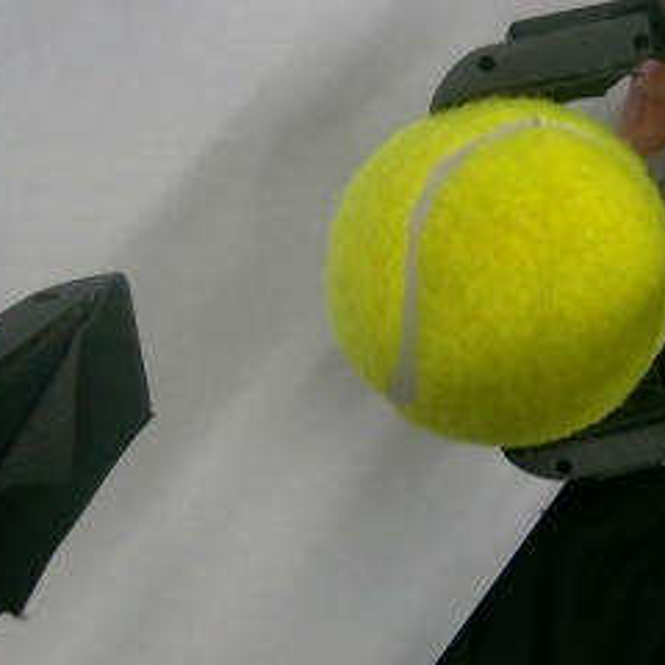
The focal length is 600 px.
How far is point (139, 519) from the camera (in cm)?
18.3
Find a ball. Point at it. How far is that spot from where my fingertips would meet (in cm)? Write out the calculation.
Where the fingertips would meet: at (442, 306), depth: about 10.8 cm
Ball: at (505, 270), depth: about 8.8 cm
Forward = object depth - fingertip depth = 8.8 - 10.8 = -2.0 cm
Right of the fingertips: about 0.8 cm
Down from the fingertips: about -0.4 cm
Total distance = sqrt(forward^2 + right^2 + down^2) = sqrt((-2.0)^2 + 0.8^2 + (-0.4)^2) = 2.2 cm
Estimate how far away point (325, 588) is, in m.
0.206
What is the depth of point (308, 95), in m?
0.182
